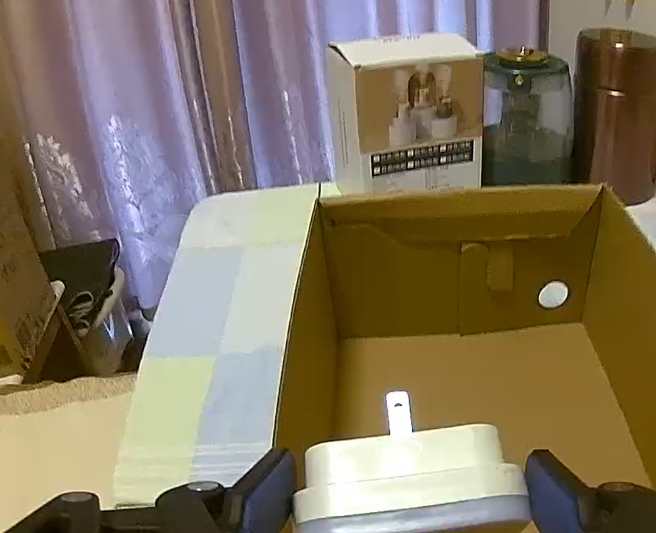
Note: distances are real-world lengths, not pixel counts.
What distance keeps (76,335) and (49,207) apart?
19.16 inches

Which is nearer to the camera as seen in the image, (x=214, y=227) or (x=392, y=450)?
(x=392, y=450)

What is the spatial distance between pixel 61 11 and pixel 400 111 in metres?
1.21

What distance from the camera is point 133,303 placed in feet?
5.73

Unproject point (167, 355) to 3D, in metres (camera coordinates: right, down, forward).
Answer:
(-0.140, 0.074, 0.484)

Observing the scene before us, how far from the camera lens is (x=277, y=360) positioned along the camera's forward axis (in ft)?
1.52

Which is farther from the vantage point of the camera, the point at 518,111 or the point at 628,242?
the point at 518,111

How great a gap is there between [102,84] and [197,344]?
1.20 m

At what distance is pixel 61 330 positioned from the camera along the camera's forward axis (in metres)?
1.26

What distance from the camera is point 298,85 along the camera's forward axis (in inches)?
57.22

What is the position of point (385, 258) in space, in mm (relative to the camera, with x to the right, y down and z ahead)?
(42, -6, 426)

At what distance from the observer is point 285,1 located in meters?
1.34

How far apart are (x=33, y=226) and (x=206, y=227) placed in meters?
1.24

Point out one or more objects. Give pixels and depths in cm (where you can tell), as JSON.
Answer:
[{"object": "white plug adapter", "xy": [405, 486], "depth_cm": 12.6}, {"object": "open cardboard box", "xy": [304, 323]}]

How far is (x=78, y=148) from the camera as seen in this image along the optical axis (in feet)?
4.98

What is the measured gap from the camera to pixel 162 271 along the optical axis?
172.8 cm

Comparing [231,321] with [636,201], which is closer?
[231,321]

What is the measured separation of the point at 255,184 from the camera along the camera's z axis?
5.174 feet
